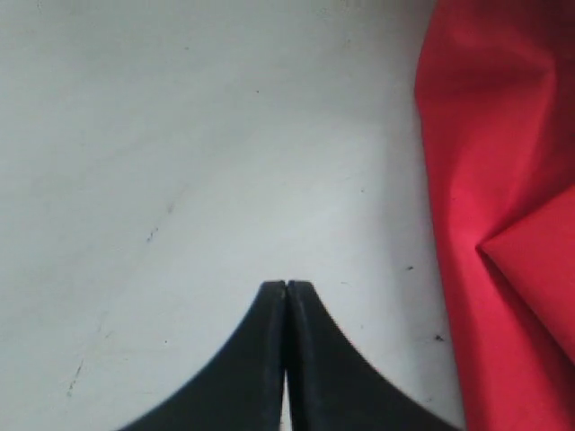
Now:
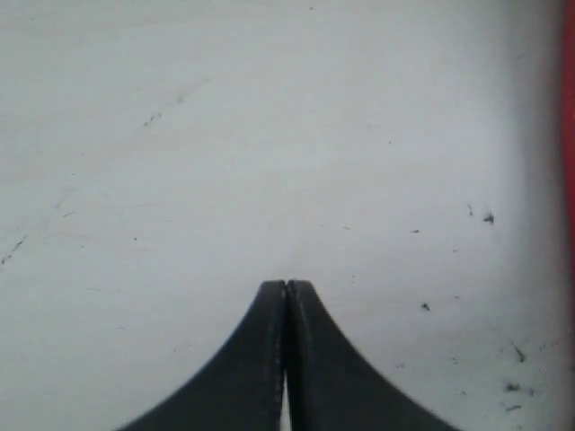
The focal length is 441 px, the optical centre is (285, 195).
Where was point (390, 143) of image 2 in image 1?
[362, 192]
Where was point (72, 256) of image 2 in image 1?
[121, 369]
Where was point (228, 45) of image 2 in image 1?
[196, 148]
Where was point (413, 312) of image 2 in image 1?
[427, 348]
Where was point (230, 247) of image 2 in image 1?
hidden
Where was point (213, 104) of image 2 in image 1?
[197, 205]
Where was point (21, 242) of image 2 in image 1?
[80, 367]
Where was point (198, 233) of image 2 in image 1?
[215, 323]
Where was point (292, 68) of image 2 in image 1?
[256, 151]
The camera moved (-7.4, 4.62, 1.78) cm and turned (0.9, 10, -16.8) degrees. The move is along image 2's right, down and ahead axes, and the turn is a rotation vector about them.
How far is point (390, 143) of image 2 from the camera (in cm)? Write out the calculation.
In image 1: (362, 192)
Lens distortion: small
With the camera's turn undone = (362, 192) rotated by (-0.9, -10, 16.8) degrees = (282, 210)
Shift in x = 282 - 390 = -108 px
Pixels from centre = 282 - 285 = -3 px
Depth = (focal length · move right - pixels from centre · move ahead) / shift = (441 · (-7.4) - (-3) · 1.78) / (-108) = (-3263.4 - (-5.34)) / (-108) = -3258.06 / (-108) = 30.2 cm
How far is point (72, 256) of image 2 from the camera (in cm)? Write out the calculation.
In image 1: (121, 369)
Lens distortion: small
With the camera's turn undone = (121, 369) rotated by (-0.9, -10, 16.8) degrees = (-25, 322)
Shift in x = -25 - 72 = -97 px
Pixels from centre = -25 - 285 = -310 px
Depth = (focal length · move right - pixels from centre · move ahead) / shift = (441 · (-7.4) - (-310) · 1.78) / (-97) = (-3263.4 - (-551.8)) / (-97) = -2711.6 / (-97) = 28.0 cm
